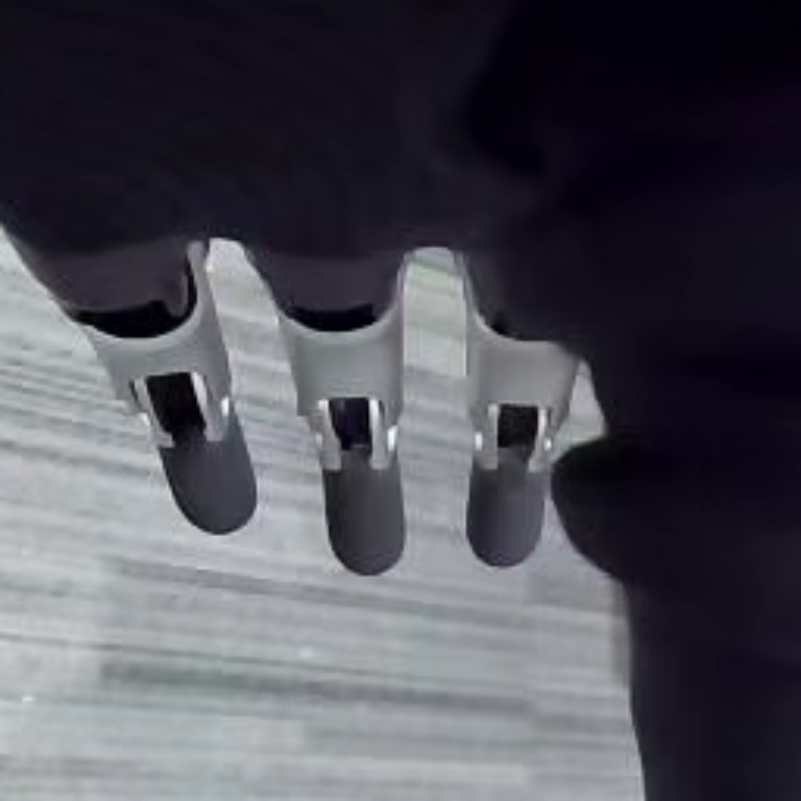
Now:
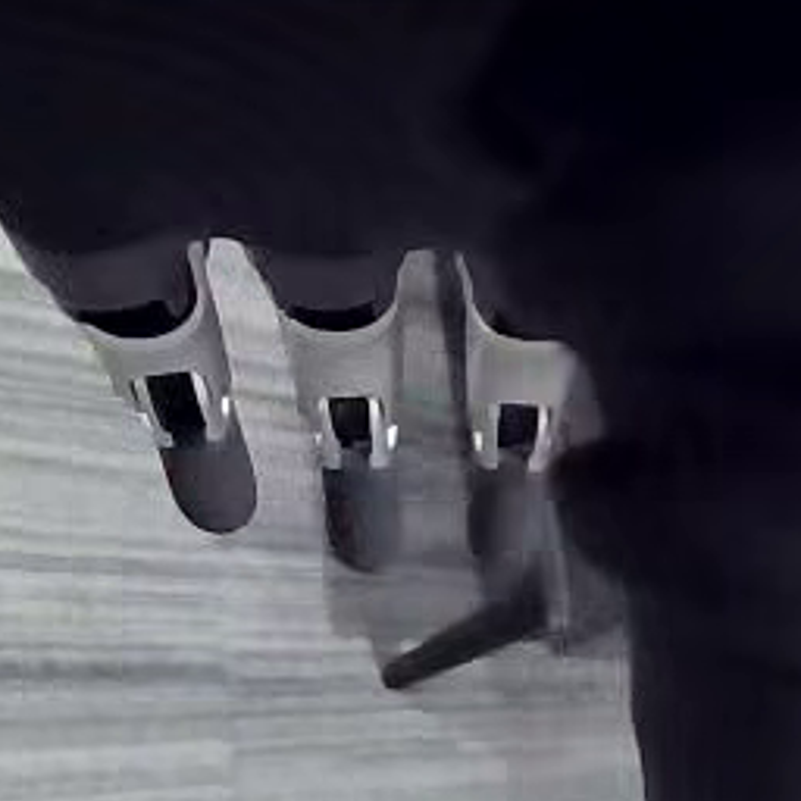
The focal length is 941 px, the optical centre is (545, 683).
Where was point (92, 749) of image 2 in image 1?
[435, 763]
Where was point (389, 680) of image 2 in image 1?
hidden
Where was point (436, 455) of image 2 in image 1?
hidden
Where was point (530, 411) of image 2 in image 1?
on the gripper
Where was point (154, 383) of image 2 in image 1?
on the gripper
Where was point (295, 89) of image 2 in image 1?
on the gripper
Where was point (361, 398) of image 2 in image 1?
on the gripper
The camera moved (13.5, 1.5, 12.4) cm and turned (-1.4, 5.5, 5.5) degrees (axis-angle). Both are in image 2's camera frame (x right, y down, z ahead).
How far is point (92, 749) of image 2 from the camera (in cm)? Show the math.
Match in image 1: (435, 763)
Lens distortion: small
Corrected for the turn = (435, 763) rotated by (1.4, -5.5, -5.5) degrees = (350, 756)
Shift in x = 350 - 92 = 258 px
Pixels from centre = 350 - 545 = -195 px
Depth = (focal length * move right - pixels from centre * move ahead) / shift = (941 * 13.5 - (-195) * 12.4) / 258 = (12703.5 - (-2418)) / 258 = 15121.5 / 258 = 58.6 cm
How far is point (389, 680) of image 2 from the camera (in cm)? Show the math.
Match in image 1: hidden, so can't triangulate
Estimated depth ~ 73.0 cm
